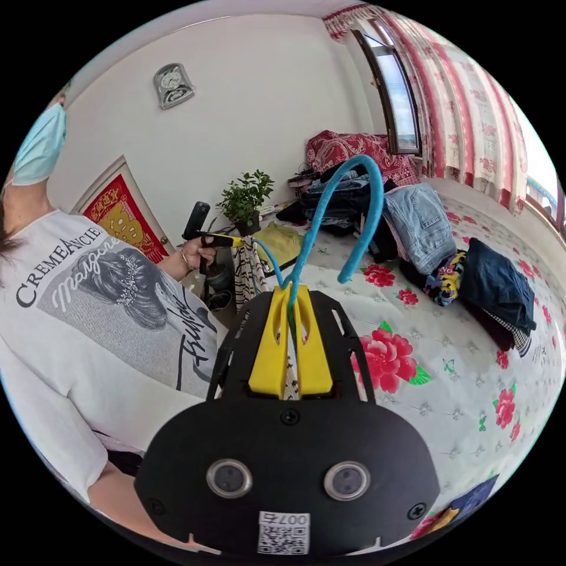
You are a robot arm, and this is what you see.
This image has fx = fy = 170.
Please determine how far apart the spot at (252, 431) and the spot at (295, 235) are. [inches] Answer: 28.4 inches
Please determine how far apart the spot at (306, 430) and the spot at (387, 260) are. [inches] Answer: 28.0 inches
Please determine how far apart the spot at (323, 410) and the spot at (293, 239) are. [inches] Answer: 27.0 inches
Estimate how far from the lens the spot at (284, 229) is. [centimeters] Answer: 73.5 centimeters
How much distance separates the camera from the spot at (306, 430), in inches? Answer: 1.6 inches
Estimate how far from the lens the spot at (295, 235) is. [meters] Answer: 0.704 meters
